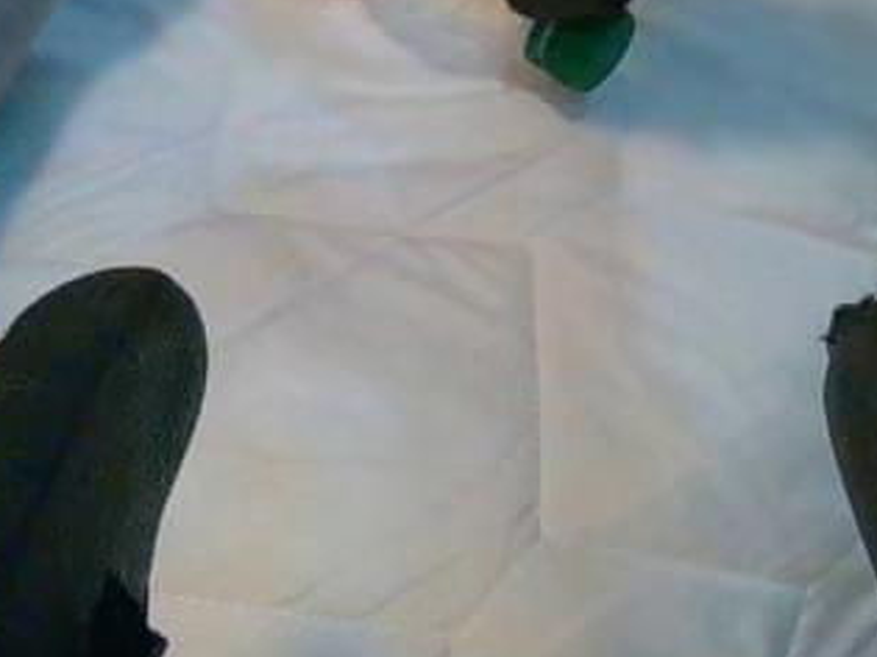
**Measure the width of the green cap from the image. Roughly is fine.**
approximately 1 in

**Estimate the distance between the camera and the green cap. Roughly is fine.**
approximately 13 in

